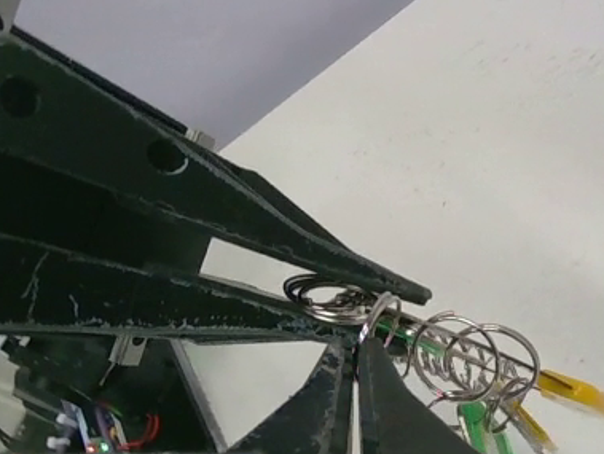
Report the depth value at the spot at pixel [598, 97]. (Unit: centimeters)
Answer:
Approximately 54.0 cm.
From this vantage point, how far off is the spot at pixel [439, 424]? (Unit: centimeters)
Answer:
8.9 cm or so.
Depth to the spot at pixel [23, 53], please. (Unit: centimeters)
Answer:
It's about 12.9 cm away.
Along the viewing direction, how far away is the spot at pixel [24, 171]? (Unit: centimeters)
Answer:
Looks like 14.0 cm.
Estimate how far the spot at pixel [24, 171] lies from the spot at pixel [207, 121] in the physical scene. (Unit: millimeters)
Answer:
Around 682 mm.
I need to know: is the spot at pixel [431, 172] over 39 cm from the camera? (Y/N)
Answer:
Y
